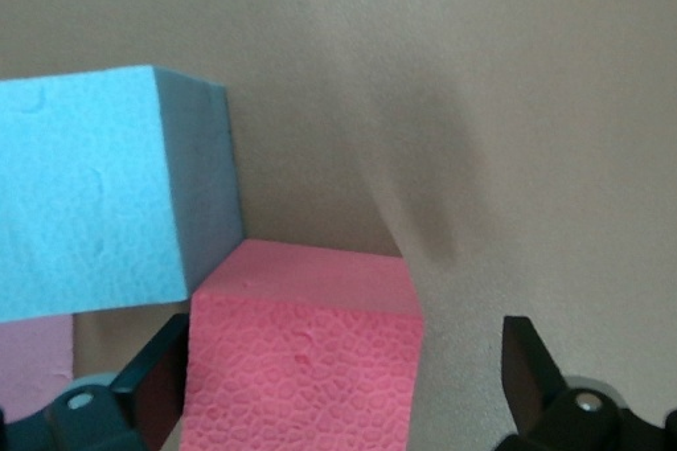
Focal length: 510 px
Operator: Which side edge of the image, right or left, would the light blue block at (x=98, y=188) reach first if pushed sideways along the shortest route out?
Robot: Left.
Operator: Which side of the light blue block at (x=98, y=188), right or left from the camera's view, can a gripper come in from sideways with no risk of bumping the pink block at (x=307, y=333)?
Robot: Left.
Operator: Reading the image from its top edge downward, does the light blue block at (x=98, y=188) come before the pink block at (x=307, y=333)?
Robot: Yes.
